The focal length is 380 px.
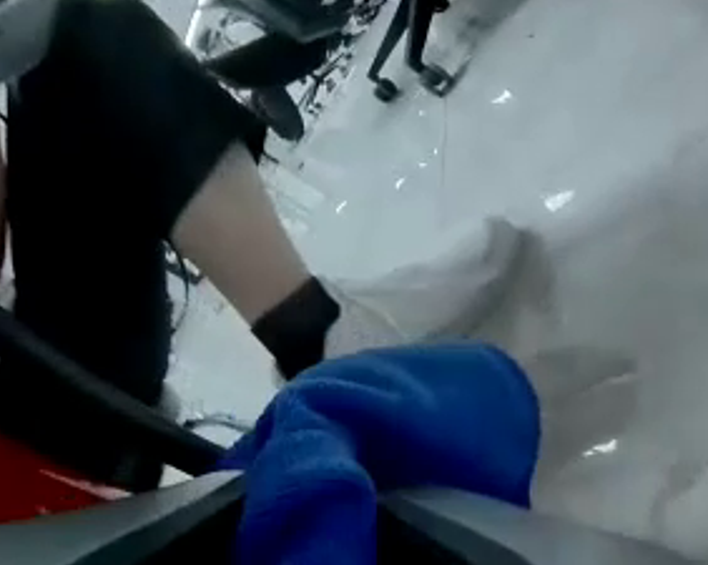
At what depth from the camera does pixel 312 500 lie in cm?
7.8

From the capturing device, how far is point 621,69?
33.3cm

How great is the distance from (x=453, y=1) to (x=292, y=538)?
4.289 ft

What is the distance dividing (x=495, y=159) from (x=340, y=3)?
2.196 ft

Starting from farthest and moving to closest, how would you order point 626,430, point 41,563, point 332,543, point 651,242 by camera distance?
1. point 651,242
2. point 626,430
3. point 332,543
4. point 41,563

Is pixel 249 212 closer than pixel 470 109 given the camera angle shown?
Yes

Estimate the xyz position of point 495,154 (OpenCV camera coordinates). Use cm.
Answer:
(18.7, -16.7, 47.5)

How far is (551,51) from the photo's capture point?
463 millimetres

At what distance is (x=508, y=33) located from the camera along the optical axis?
1.967ft

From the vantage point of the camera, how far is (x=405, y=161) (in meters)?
0.737

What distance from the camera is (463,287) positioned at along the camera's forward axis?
34.5 cm

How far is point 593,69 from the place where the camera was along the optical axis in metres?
0.372

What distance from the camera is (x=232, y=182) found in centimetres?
33.6

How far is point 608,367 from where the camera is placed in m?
0.229

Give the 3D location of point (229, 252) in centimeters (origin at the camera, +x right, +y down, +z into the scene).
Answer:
(-11.7, -2.9, 34.3)

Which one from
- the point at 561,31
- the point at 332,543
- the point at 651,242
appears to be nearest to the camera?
the point at 332,543

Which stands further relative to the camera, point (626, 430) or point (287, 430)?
point (626, 430)

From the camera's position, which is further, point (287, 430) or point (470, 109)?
point (470, 109)

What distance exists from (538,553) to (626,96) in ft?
1.365

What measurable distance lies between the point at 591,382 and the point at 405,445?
0.199 metres

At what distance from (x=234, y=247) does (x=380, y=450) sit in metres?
0.281

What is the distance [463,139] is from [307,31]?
1.687 ft

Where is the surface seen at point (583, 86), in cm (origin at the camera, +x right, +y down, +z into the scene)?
(26.5, -22.0, 37.7)
